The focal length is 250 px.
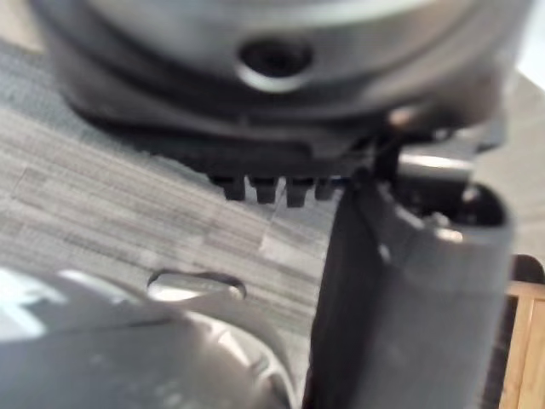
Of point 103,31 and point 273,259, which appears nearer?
point 103,31

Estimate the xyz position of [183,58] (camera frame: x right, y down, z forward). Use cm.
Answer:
(-1.9, -3.0, 4.7)

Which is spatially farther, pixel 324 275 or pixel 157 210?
pixel 157 210

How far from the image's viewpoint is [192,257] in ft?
1.80

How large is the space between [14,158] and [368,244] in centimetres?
69.1

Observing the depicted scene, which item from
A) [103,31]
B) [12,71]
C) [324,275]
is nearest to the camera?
[103,31]

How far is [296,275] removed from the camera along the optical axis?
602 mm

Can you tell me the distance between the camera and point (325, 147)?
0.198ft

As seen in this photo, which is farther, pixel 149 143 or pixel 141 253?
pixel 141 253

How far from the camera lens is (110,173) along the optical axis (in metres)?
0.51

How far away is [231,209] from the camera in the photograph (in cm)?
56.3

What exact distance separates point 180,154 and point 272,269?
0.54 meters

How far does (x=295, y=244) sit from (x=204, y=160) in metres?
0.54

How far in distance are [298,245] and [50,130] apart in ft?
1.82

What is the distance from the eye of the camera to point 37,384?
5.34 inches

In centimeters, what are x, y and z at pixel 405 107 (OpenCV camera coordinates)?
(2.5, -2.2, 5.2)

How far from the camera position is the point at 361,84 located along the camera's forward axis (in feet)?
0.16

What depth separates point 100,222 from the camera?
19.91 inches

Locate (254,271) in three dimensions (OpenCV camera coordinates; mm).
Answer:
(-70, 126, 579)

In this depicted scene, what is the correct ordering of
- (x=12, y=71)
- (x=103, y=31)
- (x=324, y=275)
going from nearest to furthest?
(x=103, y=31) → (x=324, y=275) → (x=12, y=71)

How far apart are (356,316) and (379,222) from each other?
21mm

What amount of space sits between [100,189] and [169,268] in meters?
0.21

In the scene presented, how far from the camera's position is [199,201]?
1.798 feet
